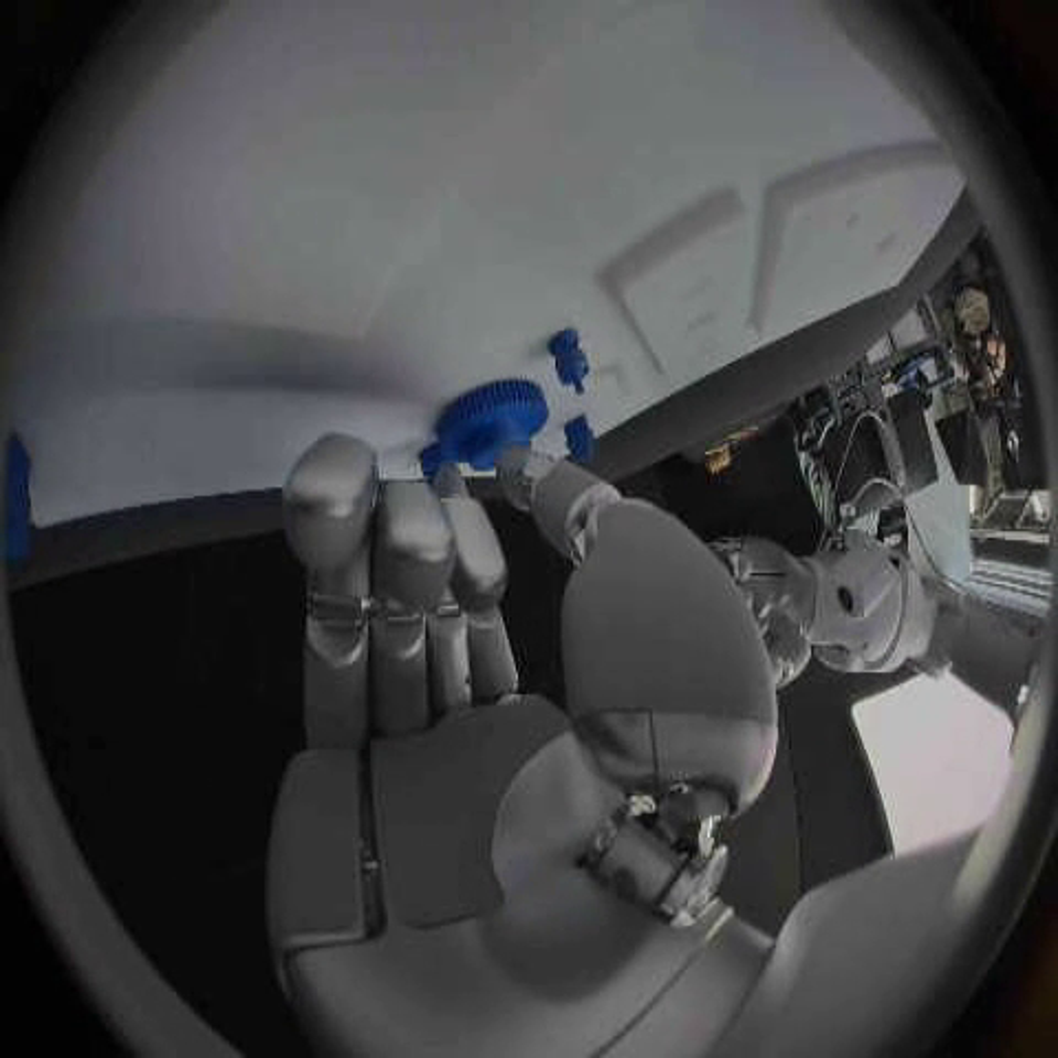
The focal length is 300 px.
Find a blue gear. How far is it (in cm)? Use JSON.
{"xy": [486, 419], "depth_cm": 13.2}
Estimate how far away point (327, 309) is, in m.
0.060
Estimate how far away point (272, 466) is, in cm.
11.1
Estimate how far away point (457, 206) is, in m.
0.050
